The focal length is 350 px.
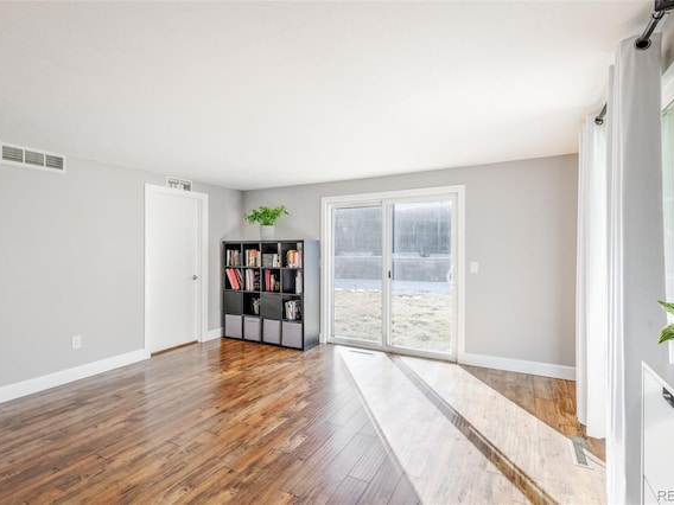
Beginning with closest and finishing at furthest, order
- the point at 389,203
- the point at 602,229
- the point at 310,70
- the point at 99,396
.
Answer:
1. the point at 310,70
2. the point at 602,229
3. the point at 99,396
4. the point at 389,203

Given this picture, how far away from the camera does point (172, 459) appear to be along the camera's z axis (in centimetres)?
224

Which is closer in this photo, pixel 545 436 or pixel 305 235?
pixel 545 436

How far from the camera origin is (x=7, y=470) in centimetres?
221

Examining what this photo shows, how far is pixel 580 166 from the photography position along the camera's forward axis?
250 centimetres

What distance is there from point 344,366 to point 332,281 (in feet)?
4.36

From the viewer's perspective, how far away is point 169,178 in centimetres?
452

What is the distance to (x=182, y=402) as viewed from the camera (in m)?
3.06

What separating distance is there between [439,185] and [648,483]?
3.41 m

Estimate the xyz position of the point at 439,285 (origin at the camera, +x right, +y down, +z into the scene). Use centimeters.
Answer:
(122, 39, 412)

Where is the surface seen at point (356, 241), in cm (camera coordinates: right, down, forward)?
(27, -15, 468)

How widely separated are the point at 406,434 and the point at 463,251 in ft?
7.08

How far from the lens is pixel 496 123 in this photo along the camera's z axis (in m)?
2.58

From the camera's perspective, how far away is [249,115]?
8.20 feet

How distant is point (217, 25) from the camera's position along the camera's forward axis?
4.94ft

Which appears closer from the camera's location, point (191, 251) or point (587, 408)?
point (587, 408)

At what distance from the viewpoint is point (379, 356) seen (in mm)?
4237

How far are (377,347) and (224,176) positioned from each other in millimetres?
2912

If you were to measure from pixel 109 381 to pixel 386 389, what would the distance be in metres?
2.72

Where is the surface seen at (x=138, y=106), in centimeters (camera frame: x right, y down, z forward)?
(-128, -95, 236)

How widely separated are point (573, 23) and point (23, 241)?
4319 millimetres

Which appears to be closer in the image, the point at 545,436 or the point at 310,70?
the point at 310,70

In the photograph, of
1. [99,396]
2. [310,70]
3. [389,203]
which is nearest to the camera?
[310,70]
